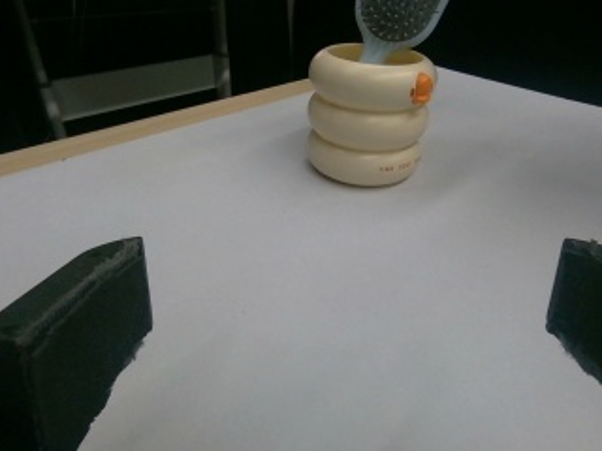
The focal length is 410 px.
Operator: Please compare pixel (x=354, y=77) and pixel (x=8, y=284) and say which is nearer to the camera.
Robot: pixel (x=8, y=284)
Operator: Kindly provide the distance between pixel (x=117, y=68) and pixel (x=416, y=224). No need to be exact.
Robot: 1.71 m
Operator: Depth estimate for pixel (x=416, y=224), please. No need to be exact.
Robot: 0.31 m
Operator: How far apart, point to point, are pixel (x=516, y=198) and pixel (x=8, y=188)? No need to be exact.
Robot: 0.42 m
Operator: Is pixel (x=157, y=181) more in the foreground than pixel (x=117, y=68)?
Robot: yes
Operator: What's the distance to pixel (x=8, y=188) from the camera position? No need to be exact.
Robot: 0.33 m
